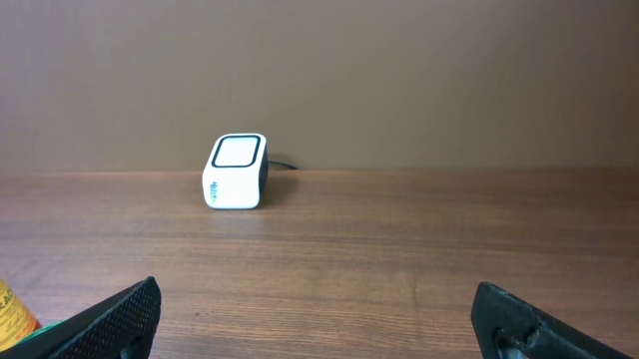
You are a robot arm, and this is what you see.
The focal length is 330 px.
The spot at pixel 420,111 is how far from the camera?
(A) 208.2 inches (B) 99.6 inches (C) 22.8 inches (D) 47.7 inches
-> (C) 22.8 inches
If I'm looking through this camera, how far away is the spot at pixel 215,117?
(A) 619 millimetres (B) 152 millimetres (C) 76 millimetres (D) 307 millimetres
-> (A) 619 millimetres
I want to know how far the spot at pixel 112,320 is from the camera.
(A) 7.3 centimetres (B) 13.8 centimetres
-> (A) 7.3 centimetres
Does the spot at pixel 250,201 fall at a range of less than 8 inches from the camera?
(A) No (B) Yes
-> (A) No
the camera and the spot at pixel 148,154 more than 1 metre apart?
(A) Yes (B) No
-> (B) No
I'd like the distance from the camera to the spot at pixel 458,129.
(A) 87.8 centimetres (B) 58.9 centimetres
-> (B) 58.9 centimetres
